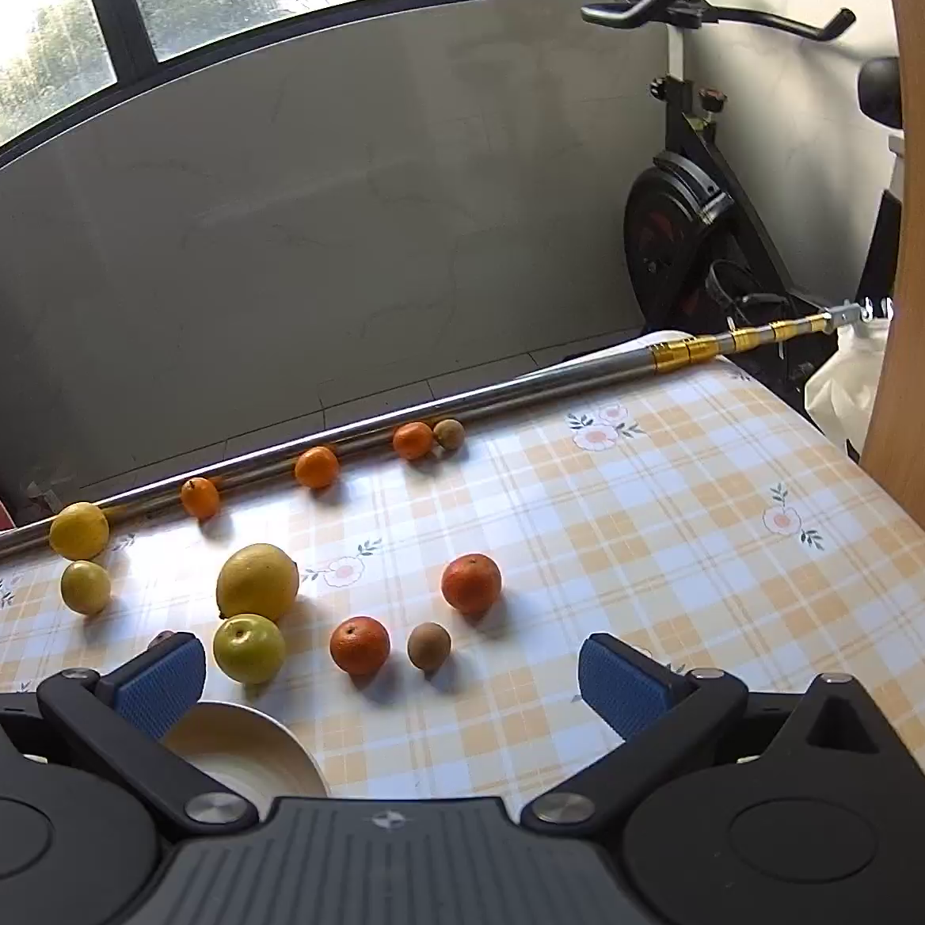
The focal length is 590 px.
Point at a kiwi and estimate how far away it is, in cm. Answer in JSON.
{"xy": [429, 645], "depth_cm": 33.7}
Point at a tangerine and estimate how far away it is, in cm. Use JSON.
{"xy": [359, 644], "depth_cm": 34.3}
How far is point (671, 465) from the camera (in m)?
0.42
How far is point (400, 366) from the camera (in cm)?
154.1
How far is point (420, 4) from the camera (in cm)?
104.2
